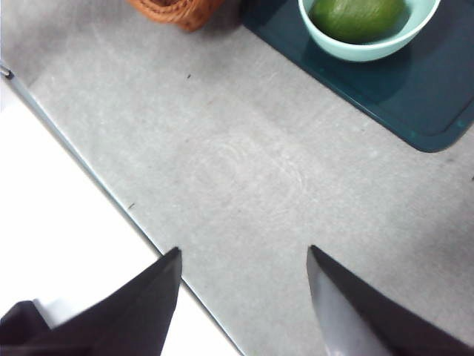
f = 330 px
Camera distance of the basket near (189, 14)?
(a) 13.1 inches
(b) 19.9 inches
a
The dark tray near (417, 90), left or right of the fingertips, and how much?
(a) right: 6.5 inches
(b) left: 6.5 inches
a
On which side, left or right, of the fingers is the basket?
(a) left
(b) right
a
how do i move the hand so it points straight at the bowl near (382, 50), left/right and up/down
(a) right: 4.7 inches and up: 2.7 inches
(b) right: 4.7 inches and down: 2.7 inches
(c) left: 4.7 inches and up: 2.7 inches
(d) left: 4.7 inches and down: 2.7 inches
a
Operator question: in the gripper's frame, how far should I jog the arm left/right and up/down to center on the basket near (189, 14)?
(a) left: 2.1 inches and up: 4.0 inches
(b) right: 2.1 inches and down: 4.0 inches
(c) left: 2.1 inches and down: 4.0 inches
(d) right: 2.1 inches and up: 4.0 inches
a
